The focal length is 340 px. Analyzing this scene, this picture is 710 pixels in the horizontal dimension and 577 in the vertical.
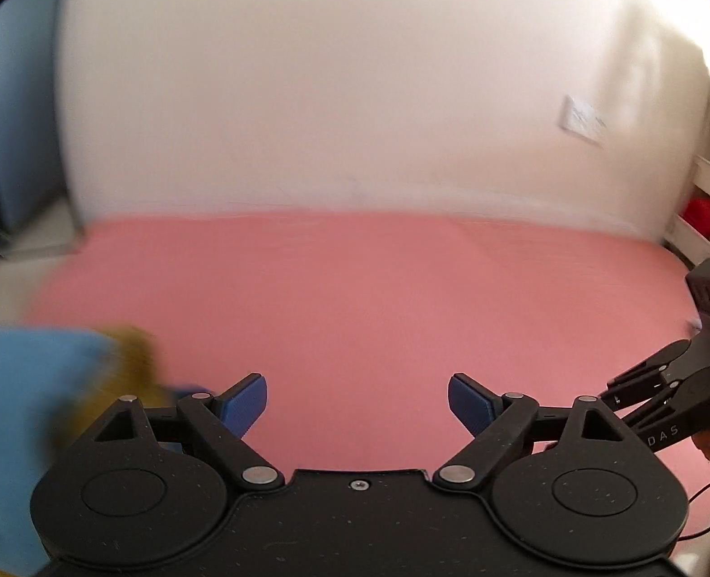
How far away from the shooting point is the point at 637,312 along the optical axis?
0.536m

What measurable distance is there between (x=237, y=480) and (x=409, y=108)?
701mm

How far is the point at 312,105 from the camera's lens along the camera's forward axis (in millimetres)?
584

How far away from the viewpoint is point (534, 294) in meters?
0.534

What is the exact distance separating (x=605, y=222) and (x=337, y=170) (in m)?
0.867

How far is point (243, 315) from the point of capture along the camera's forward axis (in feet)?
1.419

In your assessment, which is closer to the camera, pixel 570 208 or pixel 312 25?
pixel 312 25

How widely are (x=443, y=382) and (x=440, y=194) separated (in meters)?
0.483

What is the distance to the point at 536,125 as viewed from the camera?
655mm

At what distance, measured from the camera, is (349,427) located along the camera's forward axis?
31.4 centimetres

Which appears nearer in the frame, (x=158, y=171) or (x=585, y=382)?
(x=585, y=382)

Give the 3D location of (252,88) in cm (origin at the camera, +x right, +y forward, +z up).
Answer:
(-19.6, 54.0, 38.3)

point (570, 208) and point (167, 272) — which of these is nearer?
point (167, 272)

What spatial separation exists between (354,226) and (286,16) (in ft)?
1.466

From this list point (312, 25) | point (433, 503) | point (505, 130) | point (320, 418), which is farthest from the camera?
point (505, 130)

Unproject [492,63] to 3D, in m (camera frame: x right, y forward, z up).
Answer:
(0.291, 0.557, 0.483)

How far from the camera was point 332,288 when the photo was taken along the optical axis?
49.3 cm

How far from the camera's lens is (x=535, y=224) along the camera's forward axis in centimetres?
78.9

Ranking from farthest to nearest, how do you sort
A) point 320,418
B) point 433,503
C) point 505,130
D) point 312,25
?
point 505,130
point 312,25
point 320,418
point 433,503

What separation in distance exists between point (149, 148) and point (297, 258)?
417 mm

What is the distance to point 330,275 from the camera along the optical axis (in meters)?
0.518

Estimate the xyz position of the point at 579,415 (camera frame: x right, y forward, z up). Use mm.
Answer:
(64, 76, -36)

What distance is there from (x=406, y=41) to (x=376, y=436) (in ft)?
2.183
